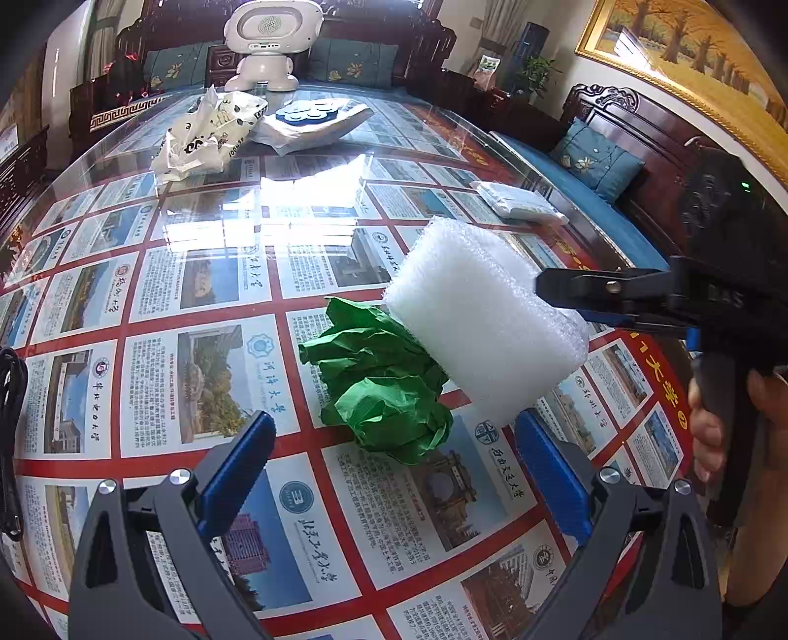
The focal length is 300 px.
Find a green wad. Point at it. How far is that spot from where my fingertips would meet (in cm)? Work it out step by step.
Where the fingertips would meet: pixel (395, 408), depth ≈ 13.1 cm
Green wad: pixel (381, 378), depth ≈ 12.7 cm
Forward = object depth - fingertip depth = 12.7 - 13.1 = -0.4 cm
Right of the fingertips ≈ -0.6 cm
Down from the fingertips ≈ -1.4 cm
Straight-line distance = √(forward² + right² + down²) = √((-0.4)² + (-0.6)² + (-1.4)²) = 1.6 cm
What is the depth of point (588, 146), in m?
1.125
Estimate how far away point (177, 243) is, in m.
0.178
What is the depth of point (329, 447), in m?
0.131
